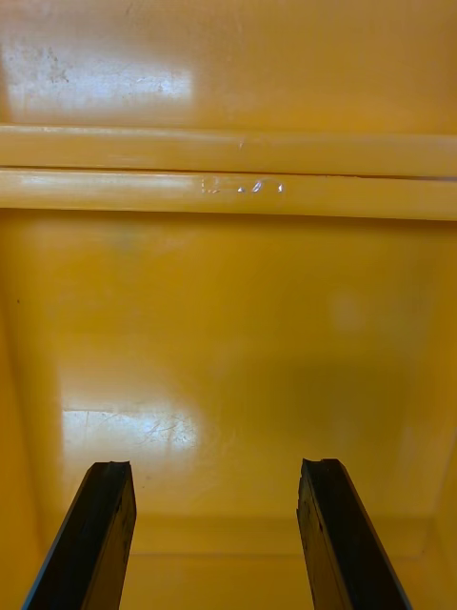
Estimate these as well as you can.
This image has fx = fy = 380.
Question: Am I right that pixel (190, 545) is closer to the camera than the yellow bin at pixel (229, 314), or not?
Answer: No

Question: Is pixel (438, 293) nearer than 10 cm to the camera or not?
Answer: No

Question: Which one is more distant from the lens: pixel (89, 356) or pixel (170, 156)?
Answer: Pixel (89, 356)

Question: How far away does pixel (215, 98) sit from the point where this was shot? Give it in cm.
Answer: Approximately 19 cm

Question: What distance is pixel (200, 528) from the camera at? Give it in cm.
Answer: Approximately 28 cm

Question: How far does pixel (86, 457) lie from the point of view of this shot? Give it in cm.
Answer: Approximately 26 cm

